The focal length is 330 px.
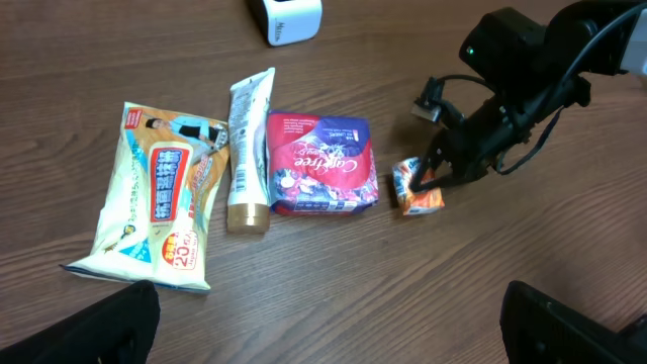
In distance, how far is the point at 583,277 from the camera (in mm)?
509

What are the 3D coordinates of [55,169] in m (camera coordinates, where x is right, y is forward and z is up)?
(-0.302, 0.364, 0.015)

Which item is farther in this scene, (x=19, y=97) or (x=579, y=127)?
(x=579, y=127)

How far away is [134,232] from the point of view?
34.2 cm

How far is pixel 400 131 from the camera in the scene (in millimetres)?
514

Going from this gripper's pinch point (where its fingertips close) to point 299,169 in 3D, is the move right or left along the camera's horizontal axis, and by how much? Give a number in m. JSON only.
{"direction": "left", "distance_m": 0.028}

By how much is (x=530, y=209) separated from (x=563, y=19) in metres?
0.325

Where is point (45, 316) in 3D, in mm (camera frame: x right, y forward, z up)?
(-271, 316, -130)

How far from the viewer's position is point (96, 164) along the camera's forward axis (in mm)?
378

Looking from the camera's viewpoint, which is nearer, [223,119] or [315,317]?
[315,317]

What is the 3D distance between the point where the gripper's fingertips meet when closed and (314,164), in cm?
29.7

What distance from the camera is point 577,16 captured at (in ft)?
0.933

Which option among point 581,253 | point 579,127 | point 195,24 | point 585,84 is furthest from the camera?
point 579,127

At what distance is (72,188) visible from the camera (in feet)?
1.188

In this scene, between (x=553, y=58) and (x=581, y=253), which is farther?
(x=581, y=253)

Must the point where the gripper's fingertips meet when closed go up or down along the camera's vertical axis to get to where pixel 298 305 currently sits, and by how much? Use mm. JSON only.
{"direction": "down", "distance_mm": 109}

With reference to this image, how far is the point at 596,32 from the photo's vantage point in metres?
0.275

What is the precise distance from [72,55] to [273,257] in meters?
0.366

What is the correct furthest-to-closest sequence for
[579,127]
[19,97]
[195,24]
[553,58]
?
[579,127]
[195,24]
[19,97]
[553,58]

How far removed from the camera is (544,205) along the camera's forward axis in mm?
540

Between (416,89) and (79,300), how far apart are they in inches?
21.20

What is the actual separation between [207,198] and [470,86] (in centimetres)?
49.4

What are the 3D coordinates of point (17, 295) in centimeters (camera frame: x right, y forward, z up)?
(-29.8, 31.6, -10.9)

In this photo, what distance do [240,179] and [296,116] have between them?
4.21 inches

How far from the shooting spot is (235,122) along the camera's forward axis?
1.307 ft

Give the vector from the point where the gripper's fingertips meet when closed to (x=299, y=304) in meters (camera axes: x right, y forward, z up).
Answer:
(-0.028, 0.287, -0.108)
